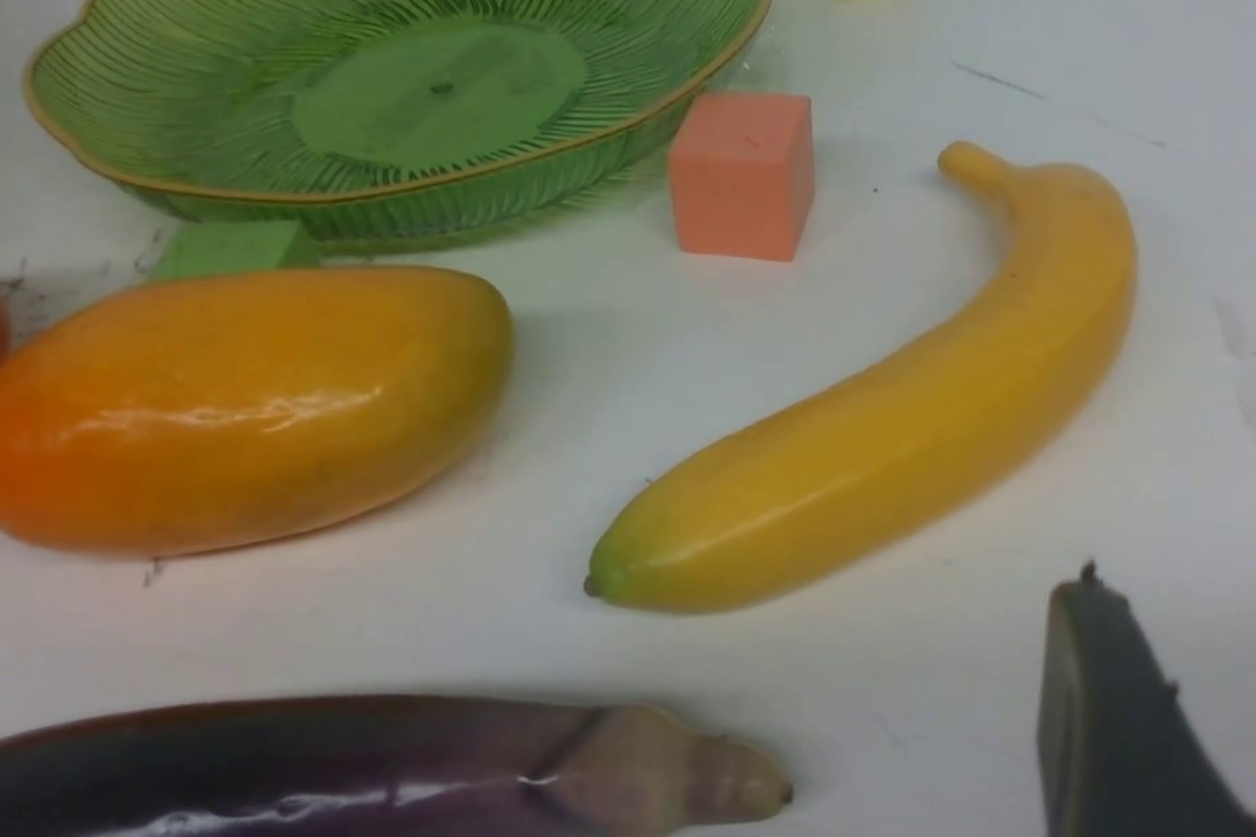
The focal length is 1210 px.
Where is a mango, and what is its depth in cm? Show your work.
Pixel: (235, 405)
Edge pixels: (220, 275), (251, 544)
Size in pixels = √((251 − 220)² + (544 − 275)²) = 271 px
Physical size ≈ 6.2 cm
Depth = focal length × physical size / size in pixels = 1210 × 6.2 / 271 = 27.7 cm
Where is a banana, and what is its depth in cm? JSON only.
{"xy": [866, 459], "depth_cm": 25.8}
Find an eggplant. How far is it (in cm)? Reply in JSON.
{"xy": [307, 765], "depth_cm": 21.0}
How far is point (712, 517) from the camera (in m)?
0.251
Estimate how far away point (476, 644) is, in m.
0.265
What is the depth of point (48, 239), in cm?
39.4
